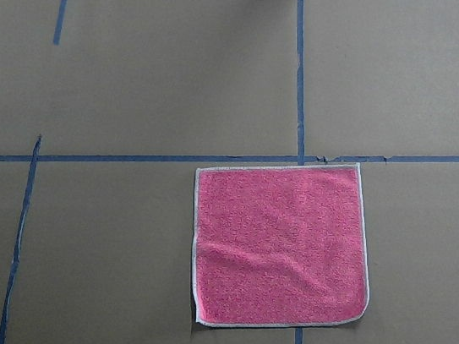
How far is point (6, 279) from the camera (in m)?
0.83
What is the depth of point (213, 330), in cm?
80.5
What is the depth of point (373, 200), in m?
0.88
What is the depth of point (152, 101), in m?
0.93
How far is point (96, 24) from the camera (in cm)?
97.7
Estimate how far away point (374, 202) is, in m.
0.87
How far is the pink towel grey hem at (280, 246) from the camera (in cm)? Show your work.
Endpoints: (278, 166), (281, 326)
True span ≈ 24.0 cm
Span in pixels = √((281 − 278)² + (326 − 166)²) = 160 px
Focal length ≈ 590 px
Distance from the camera = focal length × true span ÷ span in pixels = 590 × 24.0 ÷ 160 = 88.5 cm
